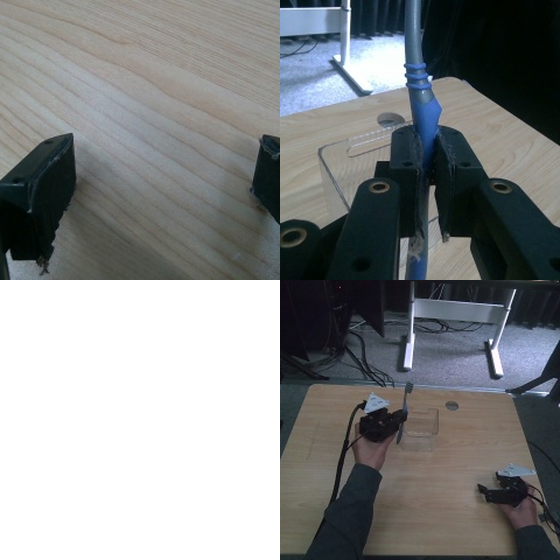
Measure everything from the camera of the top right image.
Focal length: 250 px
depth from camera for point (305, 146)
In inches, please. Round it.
14 inches.
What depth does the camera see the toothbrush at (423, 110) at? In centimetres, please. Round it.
Its depth is about 10 centimetres.
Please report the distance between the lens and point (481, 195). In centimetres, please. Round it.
7 centimetres, roughly.
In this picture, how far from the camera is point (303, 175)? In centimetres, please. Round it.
Roughly 31 centimetres from the viewpoint.
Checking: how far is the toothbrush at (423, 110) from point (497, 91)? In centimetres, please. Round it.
approx 147 centimetres
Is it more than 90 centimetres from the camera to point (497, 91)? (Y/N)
Y
